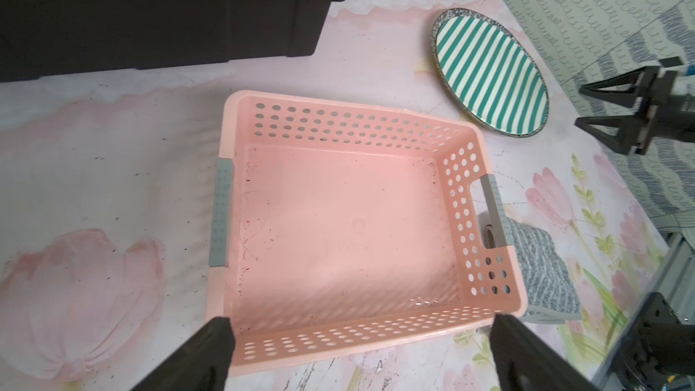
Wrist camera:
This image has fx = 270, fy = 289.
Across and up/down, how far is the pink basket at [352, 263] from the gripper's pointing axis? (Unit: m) left: 0.011 metres and down: 0.136 metres
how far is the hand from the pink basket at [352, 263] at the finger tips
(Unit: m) 0.222 metres
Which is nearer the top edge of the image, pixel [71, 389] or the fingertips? the fingertips
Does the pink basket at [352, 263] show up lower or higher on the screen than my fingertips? higher
